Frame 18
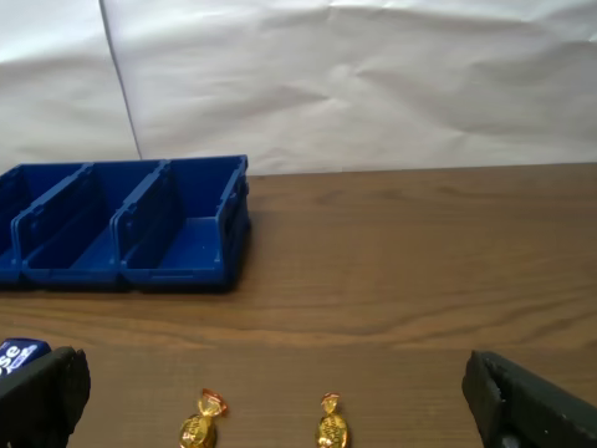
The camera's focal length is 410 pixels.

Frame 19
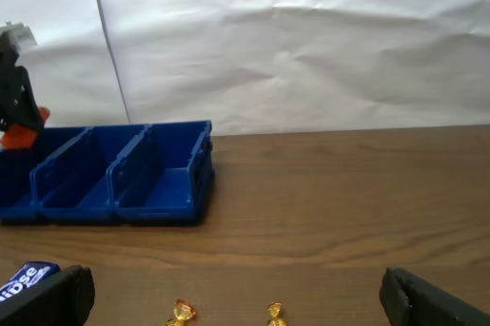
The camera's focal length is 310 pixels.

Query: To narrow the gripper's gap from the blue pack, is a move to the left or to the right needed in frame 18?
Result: left
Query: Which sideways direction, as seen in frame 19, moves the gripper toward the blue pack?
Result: left
